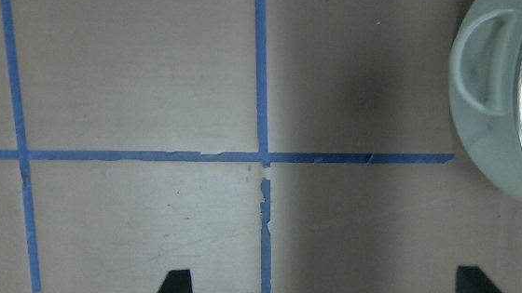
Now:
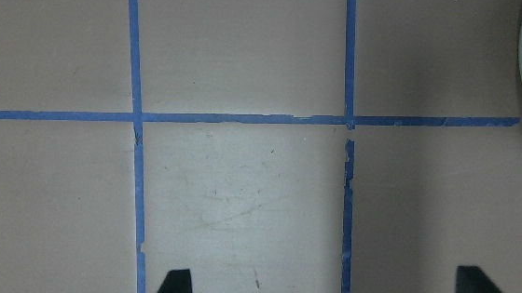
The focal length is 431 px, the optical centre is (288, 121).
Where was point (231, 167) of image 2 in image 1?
[133, 210]
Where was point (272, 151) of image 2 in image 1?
[178, 191]
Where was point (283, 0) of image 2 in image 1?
[184, 21]
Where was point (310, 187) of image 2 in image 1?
[223, 231]
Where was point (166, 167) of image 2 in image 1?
[59, 211]
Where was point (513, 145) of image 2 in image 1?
[445, 183]
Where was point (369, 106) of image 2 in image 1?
[286, 141]
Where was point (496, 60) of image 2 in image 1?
[426, 90]
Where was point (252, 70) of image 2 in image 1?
[151, 101]
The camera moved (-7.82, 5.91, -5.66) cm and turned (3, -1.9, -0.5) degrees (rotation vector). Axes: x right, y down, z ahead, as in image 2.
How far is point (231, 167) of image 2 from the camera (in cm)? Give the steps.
Same point in image 1: (133, 210)
Lens distortion: small
Without the rotation = (133, 210) rotated by (-3, 1.9, 0.5) degrees = (146, 231)
Shift in x = 146 - 231 = -85 px
Pixels from centre = 146 - 288 = -142 px
Depth = (focal length * move right - pixels from centre * move ahead) / shift = (431 * (-7.82) - (-142) * (-5.66)) / (-85) = (-3370.42 - 803.72) / (-85) = -4174.14 / (-85) = 49.1 cm
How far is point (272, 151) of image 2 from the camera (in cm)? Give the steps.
Same point in image 1: (178, 191)
Lens distortion: small
Without the rotation = (178, 191) rotated by (-3, 1.9, 0.5) degrees = (191, 213)
Shift in x = 191 - 272 = -81 px
Pixels from centre = 191 - 288 = -97 px
Depth = (focal length * move right - pixels from centre * move ahead) / shift = (431 * (-7.82) - (-97) * (-5.66)) / (-81) = (-3370.42 - 549.02) / (-81) = -3919.44 / (-81) = 48.4 cm
